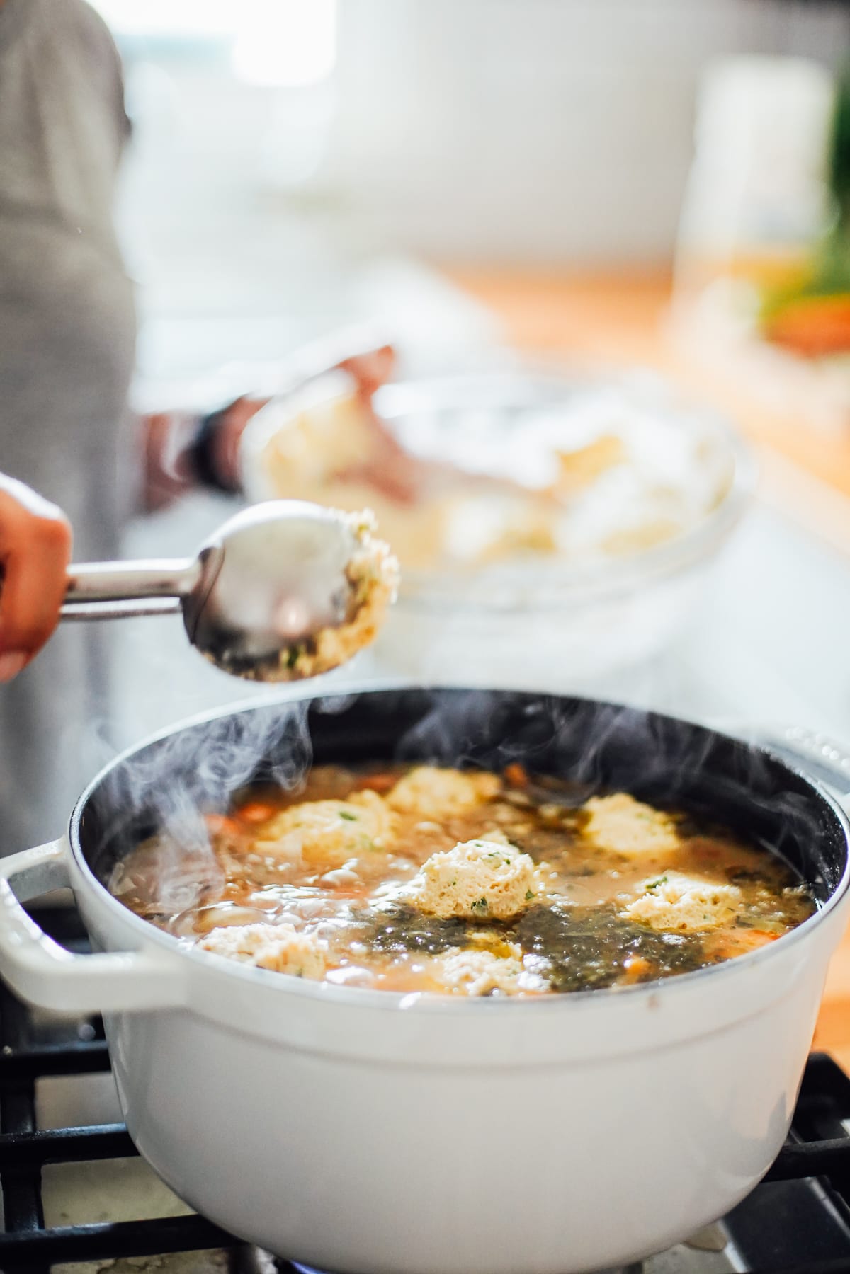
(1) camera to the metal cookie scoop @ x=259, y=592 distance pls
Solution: around 0.619 metres
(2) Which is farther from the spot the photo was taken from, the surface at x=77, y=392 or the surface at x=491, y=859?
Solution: the surface at x=77, y=392
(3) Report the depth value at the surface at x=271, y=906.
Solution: around 0.616 metres
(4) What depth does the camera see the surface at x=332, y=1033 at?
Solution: around 0.496 metres
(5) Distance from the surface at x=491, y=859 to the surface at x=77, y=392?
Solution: around 0.262 metres
